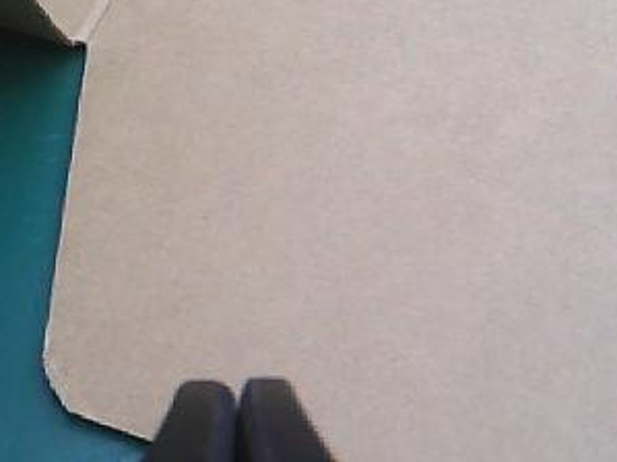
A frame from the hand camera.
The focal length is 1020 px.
For the spot at pixel (388, 452) and the box at (490, 50), whose distance to the camera is larger? Answer in a sentence.
That's the box at (490, 50).
For the spot at pixel (54, 3) and the spot at pixel (87, 304), whose distance to the camera is larger? Answer in a sentence.
That's the spot at pixel (54, 3).
For the spot at pixel (89, 421) and the spot at pixel (124, 71), whose distance to the camera is larger? Answer in a sentence.
That's the spot at pixel (124, 71).
I'd like the distance from the camera to the spot at pixel (374, 333). Answer in cm. Answer in a sentence.
The spot at pixel (374, 333) sits about 24.9 centimetres away.
